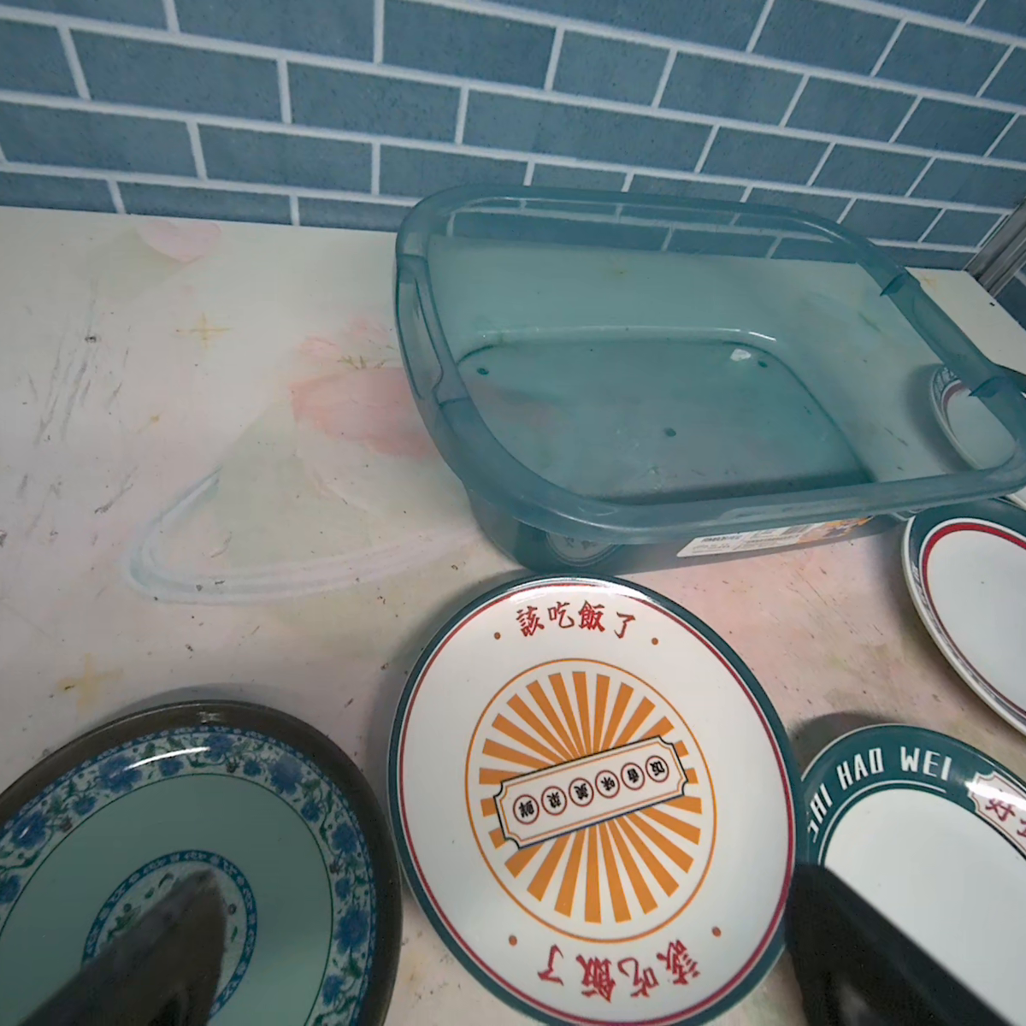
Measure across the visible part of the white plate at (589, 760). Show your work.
True size: about 17.7 cm
Edge pixels: (390, 797), (791, 802)
Apparent size = sqrt((791 - 390)^2 + (802 - 797)^2) = 401 px
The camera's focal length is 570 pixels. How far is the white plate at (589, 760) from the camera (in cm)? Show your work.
Depth = focal length * true size / apparent size = 570 * 17.7 / 401 = 25.2 cm
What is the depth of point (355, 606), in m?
0.286
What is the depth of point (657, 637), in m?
0.297
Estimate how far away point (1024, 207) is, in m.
0.636
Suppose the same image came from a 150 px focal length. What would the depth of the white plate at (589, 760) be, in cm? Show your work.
Depth = focal length * true size / apparent size = 150 * 17.7 / 401 = 6.6 cm
